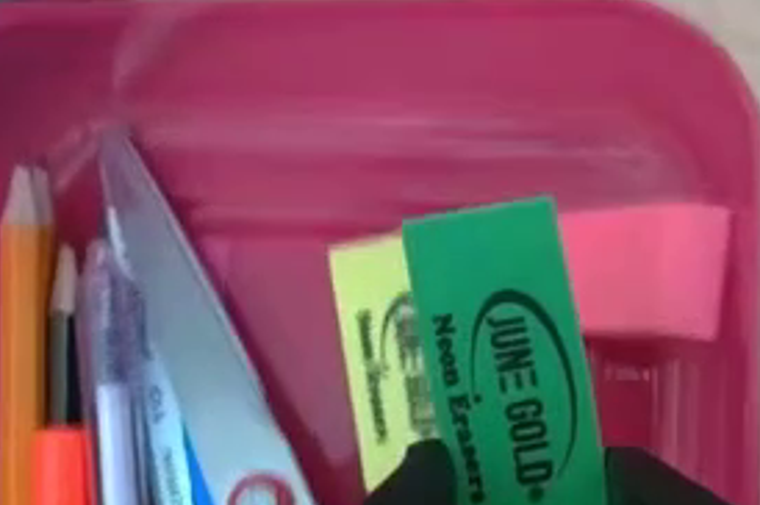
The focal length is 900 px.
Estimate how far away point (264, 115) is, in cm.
16.3
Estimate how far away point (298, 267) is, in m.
0.168
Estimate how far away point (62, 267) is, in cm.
16.3
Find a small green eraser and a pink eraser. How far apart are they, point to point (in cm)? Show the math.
Small green eraser: at (511, 389), depth ≈ 10.3 cm
Pink eraser: at (647, 251), depth ≈ 13.1 cm
Offset across the image ≈ 2.8 cm
Depth offset = 13.1 − 10.3 = 2.8 cm
Distance = √(offset across the image² + depth offset²) = √(2.8² + 2.8²) = 4.0 cm
